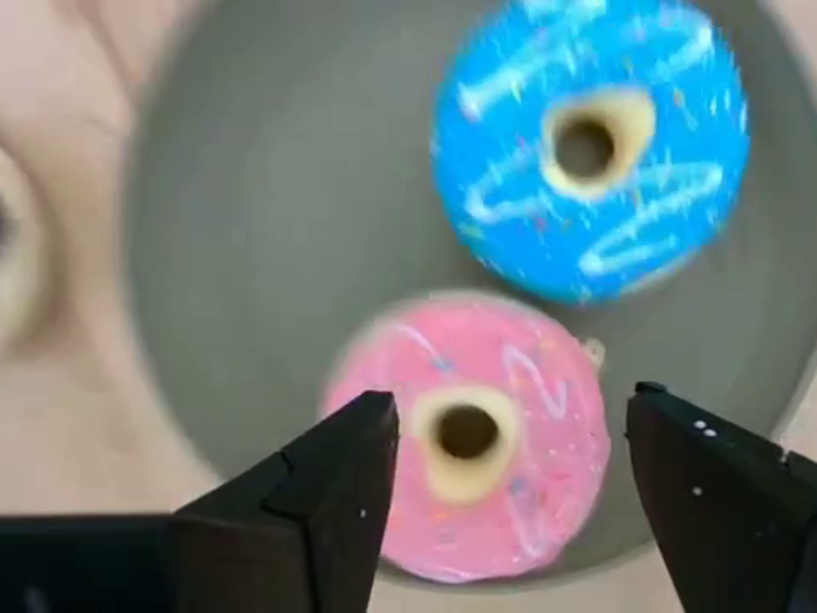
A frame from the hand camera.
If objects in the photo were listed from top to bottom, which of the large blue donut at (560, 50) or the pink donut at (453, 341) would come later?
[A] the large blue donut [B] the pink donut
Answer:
B
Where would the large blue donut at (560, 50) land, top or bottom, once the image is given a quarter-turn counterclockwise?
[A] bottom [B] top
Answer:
B
